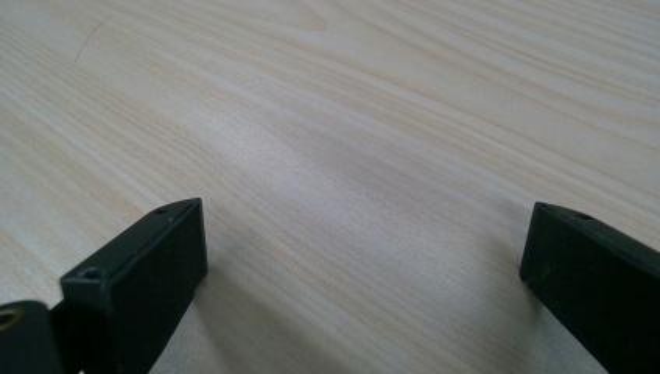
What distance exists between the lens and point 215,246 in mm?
103

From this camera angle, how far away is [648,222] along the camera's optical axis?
106 mm

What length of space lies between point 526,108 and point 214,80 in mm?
121

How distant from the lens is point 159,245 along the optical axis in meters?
0.061

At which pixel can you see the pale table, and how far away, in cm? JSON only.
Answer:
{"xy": [374, 117], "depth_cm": 12.5}

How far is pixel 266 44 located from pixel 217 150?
55 millimetres

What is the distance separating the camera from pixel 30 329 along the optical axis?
4.3 cm

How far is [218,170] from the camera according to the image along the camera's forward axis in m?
0.115

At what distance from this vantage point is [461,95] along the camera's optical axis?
0.129m

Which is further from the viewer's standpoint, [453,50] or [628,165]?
[453,50]

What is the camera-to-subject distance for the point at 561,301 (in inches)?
2.91

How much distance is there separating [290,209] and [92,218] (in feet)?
0.207

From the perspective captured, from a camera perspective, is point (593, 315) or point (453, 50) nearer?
point (593, 315)

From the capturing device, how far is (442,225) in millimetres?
106

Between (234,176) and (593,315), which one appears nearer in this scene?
(593,315)

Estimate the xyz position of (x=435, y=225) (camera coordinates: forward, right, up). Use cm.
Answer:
(10.6, 3.3, -1.2)

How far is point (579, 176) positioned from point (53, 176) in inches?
7.01

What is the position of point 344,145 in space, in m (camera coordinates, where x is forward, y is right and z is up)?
(0.119, 0.005, 0.014)
